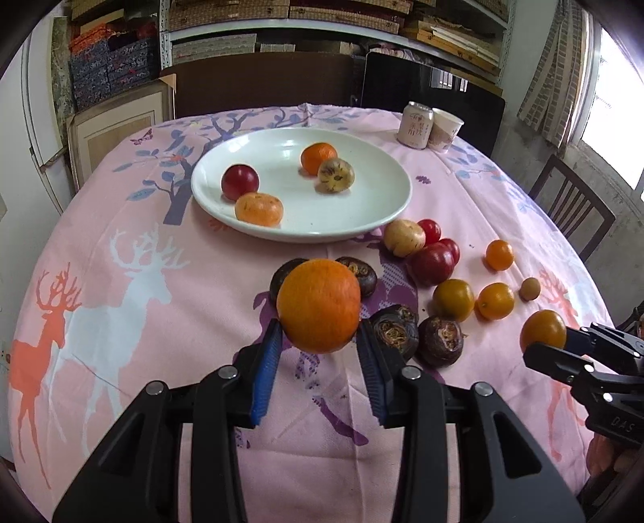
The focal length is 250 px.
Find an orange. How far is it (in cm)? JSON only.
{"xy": [318, 298], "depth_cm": 10.0}
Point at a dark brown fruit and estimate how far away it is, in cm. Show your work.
Position in the image: (363, 271)
Edge pixels: (349, 256), (373, 292)
Apparent span = sqrt((373 - 349)**2 + (292 - 256)**2) = 43 px
True span ~ 3.5 cm
Depth = focal length * true span / apparent span = 250 * 3.5 / 43 = 20.3 cm
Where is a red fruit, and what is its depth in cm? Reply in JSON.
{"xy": [240, 180], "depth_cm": 23.4}
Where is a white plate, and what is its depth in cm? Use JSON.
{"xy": [378, 195], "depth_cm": 28.2}
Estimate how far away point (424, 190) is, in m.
0.33
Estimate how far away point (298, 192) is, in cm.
27.7
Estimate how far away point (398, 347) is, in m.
0.16
